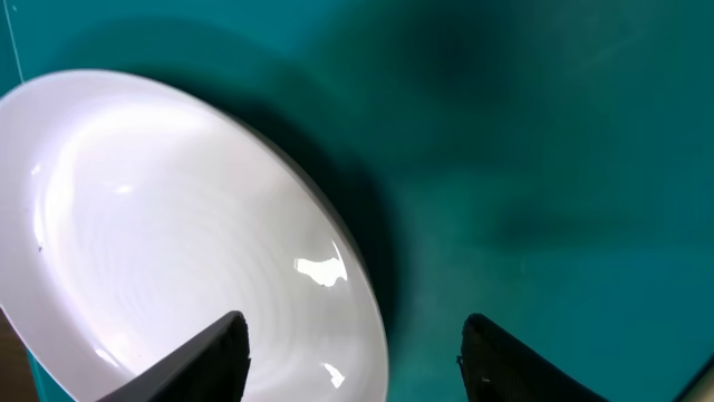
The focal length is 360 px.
Please check if the fingers are aligned to the white plate @ [167, 223] within 3 centimetres. Write 1 for yes and 0 for no. -> 0
Give the depth of the white plate @ [167, 223] relative to the camera. Roughly is fine. Write numbers in words. -> fifteen centimetres
